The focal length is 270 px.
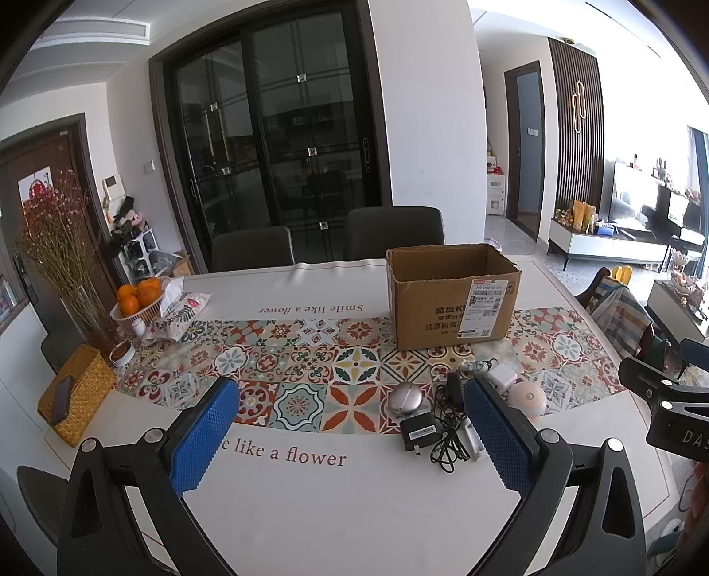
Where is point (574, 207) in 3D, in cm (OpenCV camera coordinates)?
(210.5, -88.5, 181.3)

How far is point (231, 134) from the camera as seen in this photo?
147.2 cm

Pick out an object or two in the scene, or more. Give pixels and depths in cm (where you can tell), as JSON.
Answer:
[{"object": "pink round light", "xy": [527, 398], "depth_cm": 34.2}, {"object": "phone", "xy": [62, 399]}, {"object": "open cardboard box", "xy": [452, 295], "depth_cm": 44.3}, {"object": "silver round case", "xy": [404, 399], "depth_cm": 39.3}, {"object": "table", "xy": [355, 510], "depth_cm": 28.0}, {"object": "snack bag", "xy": [177, 310], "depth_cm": 63.9}]

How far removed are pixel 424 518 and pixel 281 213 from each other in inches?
71.91

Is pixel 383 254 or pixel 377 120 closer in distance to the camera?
pixel 383 254

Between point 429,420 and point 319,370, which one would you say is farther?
point 319,370

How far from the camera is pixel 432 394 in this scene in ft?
1.399

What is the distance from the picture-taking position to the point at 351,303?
2.225 ft

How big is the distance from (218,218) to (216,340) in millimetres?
1608

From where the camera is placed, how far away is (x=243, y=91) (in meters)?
1.274

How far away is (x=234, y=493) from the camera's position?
301mm

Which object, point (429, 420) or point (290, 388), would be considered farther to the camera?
point (290, 388)

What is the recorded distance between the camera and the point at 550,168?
6.414 ft

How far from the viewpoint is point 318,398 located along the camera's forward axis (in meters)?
0.448

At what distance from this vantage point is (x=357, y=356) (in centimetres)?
52.2

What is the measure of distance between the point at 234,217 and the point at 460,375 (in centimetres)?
192.1

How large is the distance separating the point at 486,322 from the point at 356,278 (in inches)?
15.82

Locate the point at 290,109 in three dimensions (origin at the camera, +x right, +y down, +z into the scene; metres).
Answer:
(-0.379, -1.185, 1.351)
